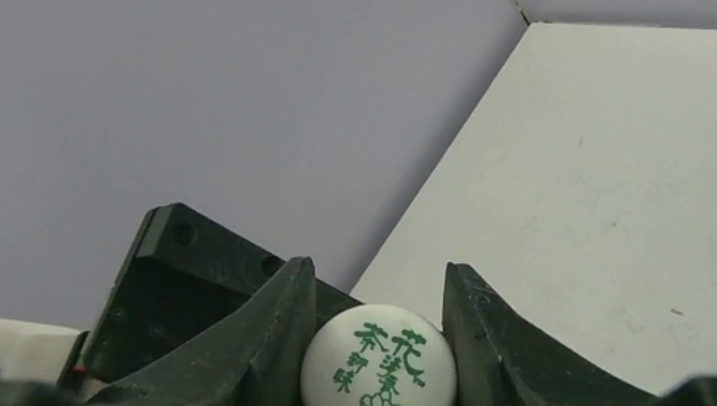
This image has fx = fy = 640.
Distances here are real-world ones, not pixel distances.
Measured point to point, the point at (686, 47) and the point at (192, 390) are 32.2 inches apart.
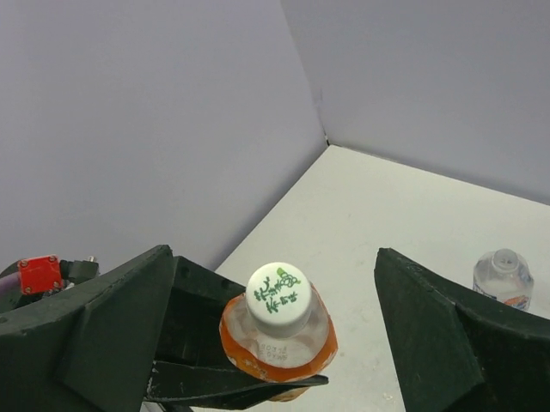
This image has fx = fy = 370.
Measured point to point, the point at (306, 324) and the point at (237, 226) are 28.8 inches apart.
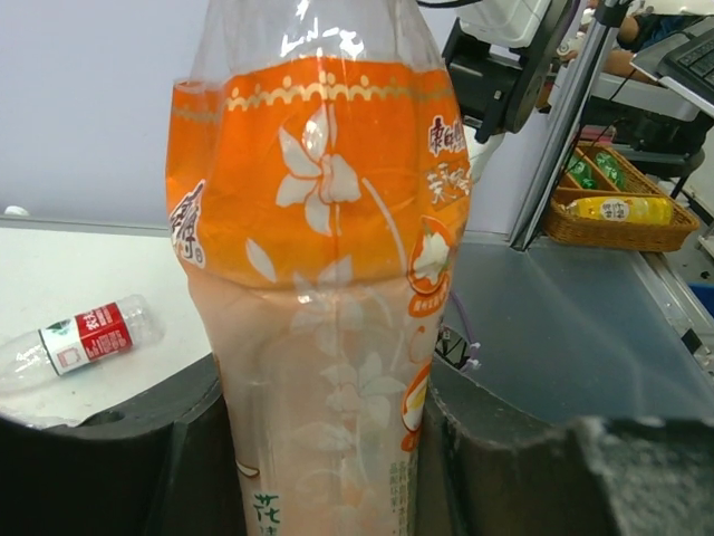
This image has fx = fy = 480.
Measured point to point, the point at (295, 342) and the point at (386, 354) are 0.6 inches apart.
